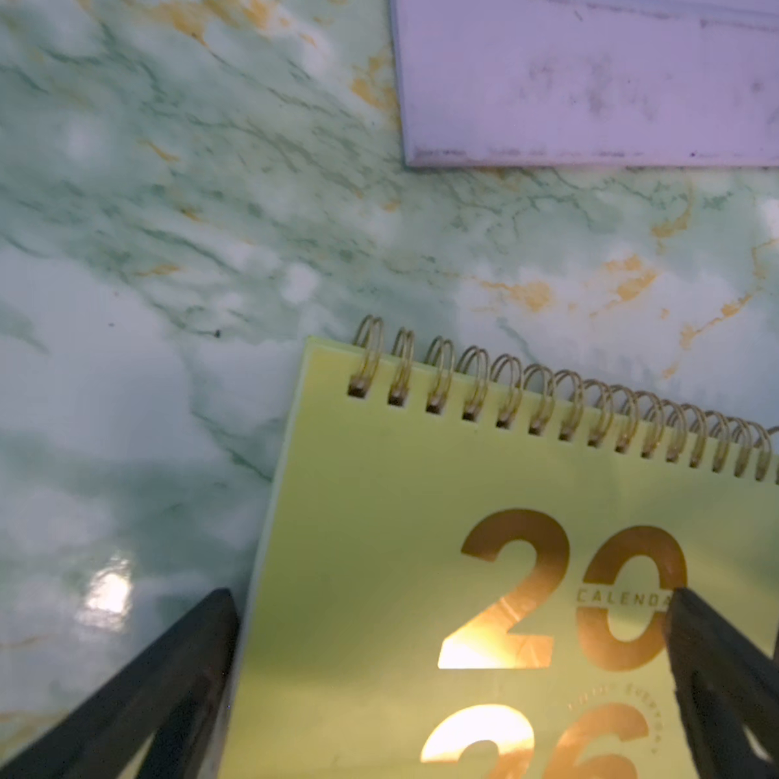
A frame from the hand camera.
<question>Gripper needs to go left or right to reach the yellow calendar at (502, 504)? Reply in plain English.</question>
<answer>Going by the photo, right.</answer>
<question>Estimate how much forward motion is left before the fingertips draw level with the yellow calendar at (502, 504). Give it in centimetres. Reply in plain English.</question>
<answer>Looks like 2cm.</answer>
